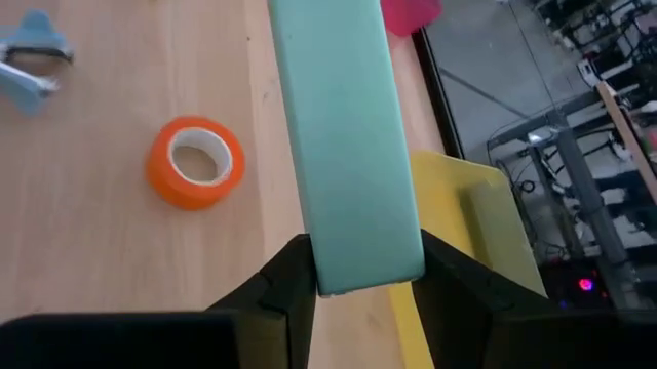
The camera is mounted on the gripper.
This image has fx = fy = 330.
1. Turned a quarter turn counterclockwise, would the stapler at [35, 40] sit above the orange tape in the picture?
no
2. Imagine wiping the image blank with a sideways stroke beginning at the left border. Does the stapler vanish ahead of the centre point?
yes
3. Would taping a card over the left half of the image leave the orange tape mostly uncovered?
no
